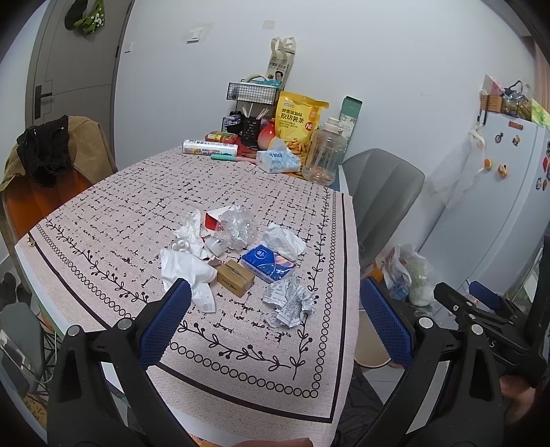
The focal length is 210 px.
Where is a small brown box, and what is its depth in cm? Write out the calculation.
Position in the image: (235, 277)
Endpoints: (218, 265), (249, 288)
Span in the image = √((249 − 218)² + (288 − 265)²) = 39 px
Physical span ≈ 5.4 cm
Distance from the camera = focal length × physical span / span in the image = 210 × 5.4 / 39 = 29.1 cm
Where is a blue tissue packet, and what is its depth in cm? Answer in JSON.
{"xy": [268, 263], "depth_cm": 31.8}
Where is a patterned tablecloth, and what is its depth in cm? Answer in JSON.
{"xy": [113, 224], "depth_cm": 32.5}
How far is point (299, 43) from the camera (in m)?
0.81
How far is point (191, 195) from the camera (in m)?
0.47
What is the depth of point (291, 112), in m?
0.77
